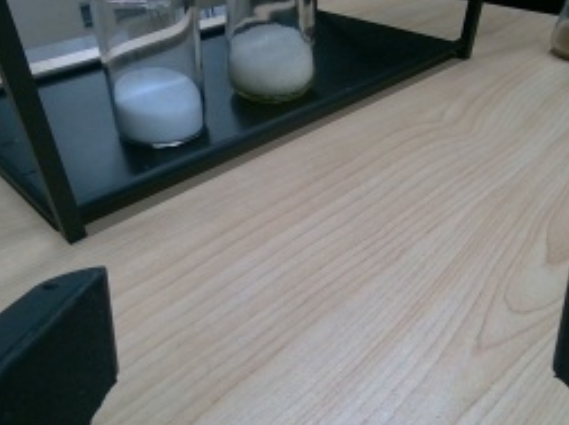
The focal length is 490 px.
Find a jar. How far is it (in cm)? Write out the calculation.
Pixel: (145, 14)
Endpoints: (104, 70), (200, 58)
Size in pixels = √((200 - 104)² + (70 - 58)²) = 97 px
Physical size ≈ 5.4 cm
Distance from the camera = focal length · physical size / size in pixels = 490 · 5.4 / 97 = 27.3 cm
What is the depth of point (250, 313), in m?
0.206
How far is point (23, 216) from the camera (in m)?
0.262
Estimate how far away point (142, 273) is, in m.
0.225
